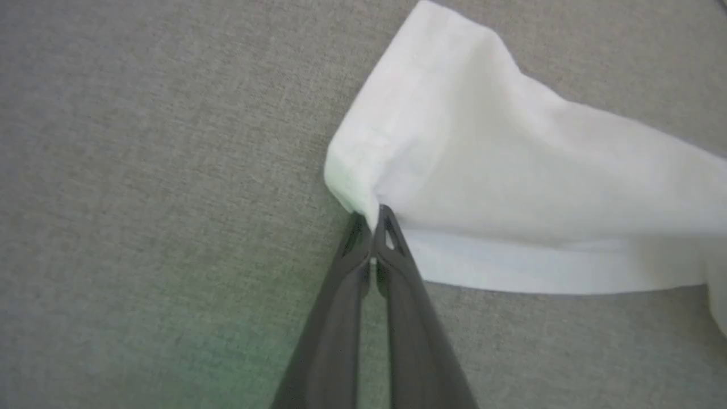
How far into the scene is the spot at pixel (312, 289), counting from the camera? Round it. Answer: Approximately 10 centimeters.
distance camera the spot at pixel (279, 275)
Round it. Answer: Approximately 10 centimeters.
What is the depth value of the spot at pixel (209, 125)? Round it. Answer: Approximately 11 centimeters.
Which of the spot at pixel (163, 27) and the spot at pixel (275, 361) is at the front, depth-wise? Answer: The spot at pixel (275, 361).
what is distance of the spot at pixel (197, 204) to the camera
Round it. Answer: Approximately 10 centimeters.
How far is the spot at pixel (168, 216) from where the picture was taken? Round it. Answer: Approximately 10 centimeters.
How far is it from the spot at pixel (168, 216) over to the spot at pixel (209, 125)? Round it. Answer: Approximately 4 centimeters.
